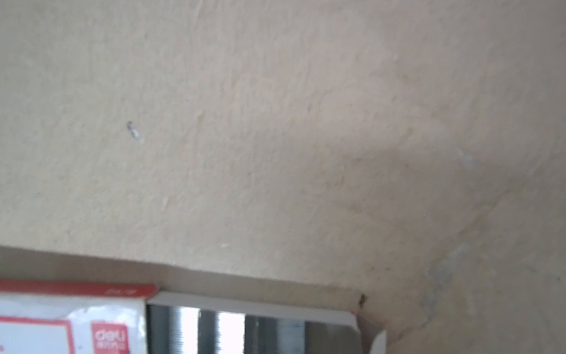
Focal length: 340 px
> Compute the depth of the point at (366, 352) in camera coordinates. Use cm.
roughly 8.7 centimeters
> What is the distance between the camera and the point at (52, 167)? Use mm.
roughly 106 millimeters
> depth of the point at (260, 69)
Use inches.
roughly 3.6 inches
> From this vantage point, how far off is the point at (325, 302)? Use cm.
roughly 9.2 centimeters
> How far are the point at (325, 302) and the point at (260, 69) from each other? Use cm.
roughly 6.0 centimeters
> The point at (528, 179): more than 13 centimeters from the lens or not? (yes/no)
no
